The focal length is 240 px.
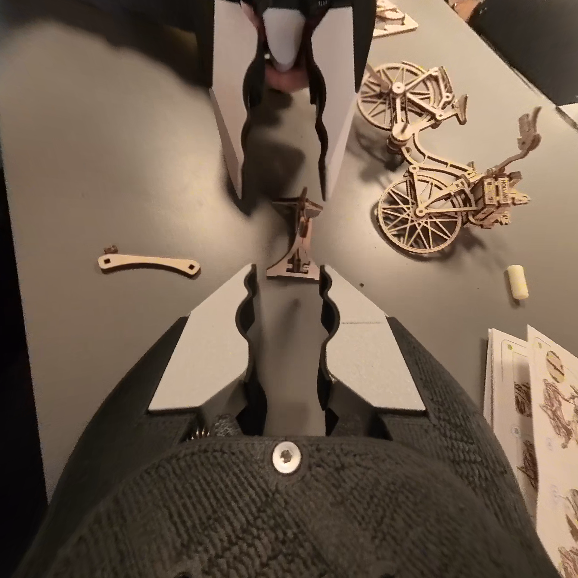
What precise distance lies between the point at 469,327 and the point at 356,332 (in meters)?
0.143

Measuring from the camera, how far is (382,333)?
0.086 m

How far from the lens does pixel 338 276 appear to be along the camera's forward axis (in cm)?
12.0

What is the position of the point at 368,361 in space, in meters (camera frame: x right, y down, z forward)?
(0.025, 0.023, 0.076)

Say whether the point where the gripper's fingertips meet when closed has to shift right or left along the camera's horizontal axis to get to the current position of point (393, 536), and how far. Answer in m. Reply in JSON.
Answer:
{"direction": "right", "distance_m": 0.018}

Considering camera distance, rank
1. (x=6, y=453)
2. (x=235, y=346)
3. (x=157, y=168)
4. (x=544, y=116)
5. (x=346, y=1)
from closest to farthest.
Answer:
(x=235, y=346)
(x=6, y=453)
(x=346, y=1)
(x=157, y=168)
(x=544, y=116)

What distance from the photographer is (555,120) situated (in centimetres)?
31.5

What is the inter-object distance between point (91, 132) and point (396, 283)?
25.1cm

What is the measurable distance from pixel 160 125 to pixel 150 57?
85 millimetres

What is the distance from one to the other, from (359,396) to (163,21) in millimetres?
355

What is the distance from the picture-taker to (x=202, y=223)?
169mm

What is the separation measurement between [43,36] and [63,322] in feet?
0.826

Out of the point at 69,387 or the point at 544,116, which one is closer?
the point at 69,387

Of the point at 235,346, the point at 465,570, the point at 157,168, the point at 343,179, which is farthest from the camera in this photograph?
the point at 343,179

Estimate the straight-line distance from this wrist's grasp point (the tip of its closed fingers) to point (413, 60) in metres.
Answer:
0.347

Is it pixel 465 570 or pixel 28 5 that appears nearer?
pixel 465 570

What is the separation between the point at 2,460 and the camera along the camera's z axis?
4.43 inches

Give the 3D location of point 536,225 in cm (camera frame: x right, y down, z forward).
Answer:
(23.8, -6.2, 23.4)

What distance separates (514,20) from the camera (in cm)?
40.1

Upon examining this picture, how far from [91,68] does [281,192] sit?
0.188 m

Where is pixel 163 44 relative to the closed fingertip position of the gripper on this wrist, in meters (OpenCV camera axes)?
(-0.116, -0.214, 0.073)

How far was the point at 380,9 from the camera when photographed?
0.311 metres

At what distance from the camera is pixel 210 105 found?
21.0 centimetres

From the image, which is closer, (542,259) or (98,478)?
(98,478)

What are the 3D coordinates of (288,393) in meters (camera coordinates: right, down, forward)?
(0.000, 0.061, 0.140)

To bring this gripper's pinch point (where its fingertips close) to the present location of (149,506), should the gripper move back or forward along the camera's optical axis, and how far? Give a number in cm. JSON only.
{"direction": "back", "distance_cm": 11.0}

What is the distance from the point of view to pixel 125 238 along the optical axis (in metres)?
0.154
